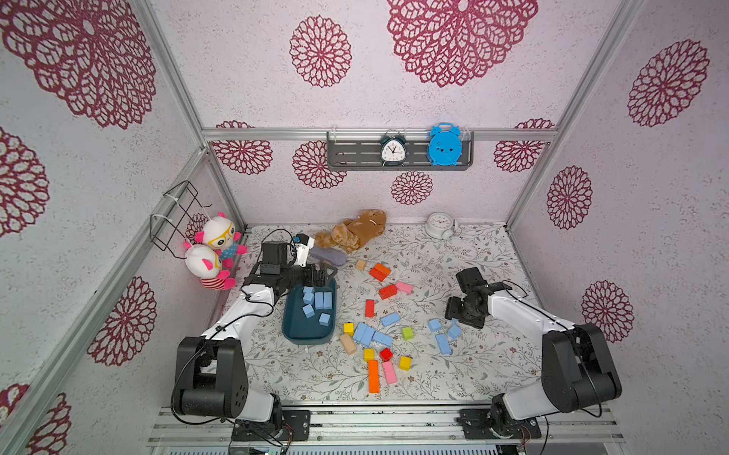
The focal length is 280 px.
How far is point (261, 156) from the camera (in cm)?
102.4
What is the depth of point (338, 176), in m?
1.100
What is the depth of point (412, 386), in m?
0.823
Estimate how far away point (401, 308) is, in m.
0.984
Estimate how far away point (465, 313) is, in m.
0.784
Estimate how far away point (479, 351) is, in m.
0.888
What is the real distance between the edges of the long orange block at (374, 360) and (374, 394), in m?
0.093
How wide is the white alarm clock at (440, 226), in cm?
14.0
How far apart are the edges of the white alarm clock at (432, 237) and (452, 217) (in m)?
0.123
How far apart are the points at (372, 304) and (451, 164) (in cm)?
53.8
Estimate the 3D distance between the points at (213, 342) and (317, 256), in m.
0.646
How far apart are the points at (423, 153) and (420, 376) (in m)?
0.713
